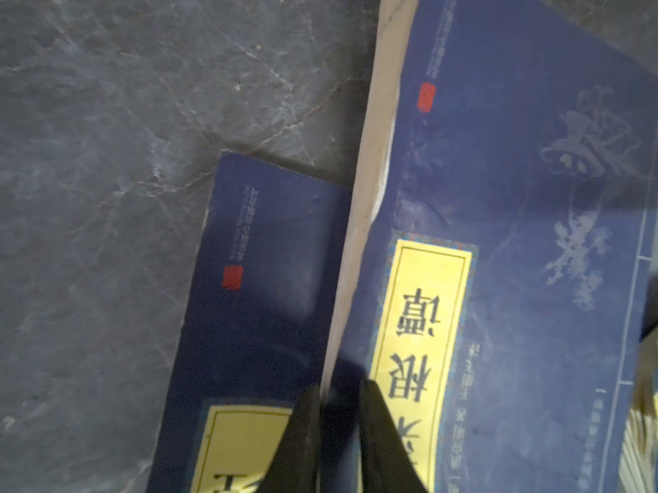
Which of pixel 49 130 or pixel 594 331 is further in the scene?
pixel 594 331

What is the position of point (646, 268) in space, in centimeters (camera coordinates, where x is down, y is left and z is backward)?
(0.9, -14.1, -12.0)

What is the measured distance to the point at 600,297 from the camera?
4.48 inches

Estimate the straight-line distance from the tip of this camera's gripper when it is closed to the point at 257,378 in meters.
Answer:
0.03

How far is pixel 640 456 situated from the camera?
0.13 meters

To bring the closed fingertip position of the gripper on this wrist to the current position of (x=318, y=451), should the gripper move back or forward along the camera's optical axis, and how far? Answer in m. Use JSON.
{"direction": "back", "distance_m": 0.017}

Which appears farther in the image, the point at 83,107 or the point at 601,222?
the point at 601,222

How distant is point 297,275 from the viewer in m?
0.09

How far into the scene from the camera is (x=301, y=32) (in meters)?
0.10

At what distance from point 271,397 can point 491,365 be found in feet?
0.27

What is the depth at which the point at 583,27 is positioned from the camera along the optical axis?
12.3 cm

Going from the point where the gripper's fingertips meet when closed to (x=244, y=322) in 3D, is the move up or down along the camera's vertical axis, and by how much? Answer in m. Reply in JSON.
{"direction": "up", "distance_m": 0.026}

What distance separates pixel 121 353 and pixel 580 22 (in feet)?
0.76

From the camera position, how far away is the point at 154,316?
0.10 meters

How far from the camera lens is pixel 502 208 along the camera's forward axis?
10.2cm

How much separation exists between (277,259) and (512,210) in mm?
88

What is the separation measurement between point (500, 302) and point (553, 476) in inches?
2.84

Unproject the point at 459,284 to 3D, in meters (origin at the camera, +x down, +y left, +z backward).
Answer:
(0.013, -0.048, -0.101)

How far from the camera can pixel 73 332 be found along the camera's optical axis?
0.312 ft

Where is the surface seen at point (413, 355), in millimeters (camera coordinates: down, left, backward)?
(36, -30, -98)

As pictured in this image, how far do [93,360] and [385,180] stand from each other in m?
0.12

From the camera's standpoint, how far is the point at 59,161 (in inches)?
3.58

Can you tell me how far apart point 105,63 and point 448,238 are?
0.13 m

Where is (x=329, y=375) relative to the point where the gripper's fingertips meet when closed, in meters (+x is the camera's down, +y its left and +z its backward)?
(-0.010, 0.001, 0.003)

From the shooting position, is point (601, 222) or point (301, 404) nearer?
point (301, 404)
